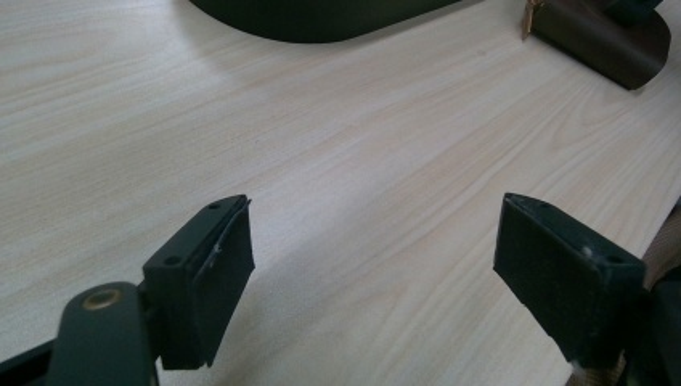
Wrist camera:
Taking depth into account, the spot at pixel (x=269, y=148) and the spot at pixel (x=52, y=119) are 8.9cm apart.
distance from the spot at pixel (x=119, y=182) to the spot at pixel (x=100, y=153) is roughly 1.6cm
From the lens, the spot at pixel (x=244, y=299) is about 12.8cm away.
